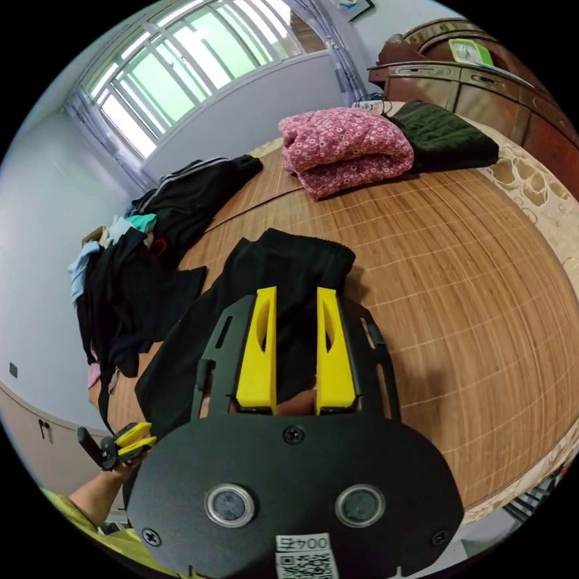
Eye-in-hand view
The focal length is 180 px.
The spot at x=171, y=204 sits 580 mm from the camera.
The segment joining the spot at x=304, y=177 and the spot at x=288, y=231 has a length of 141 mm.
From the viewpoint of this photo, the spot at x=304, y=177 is 385 mm away.
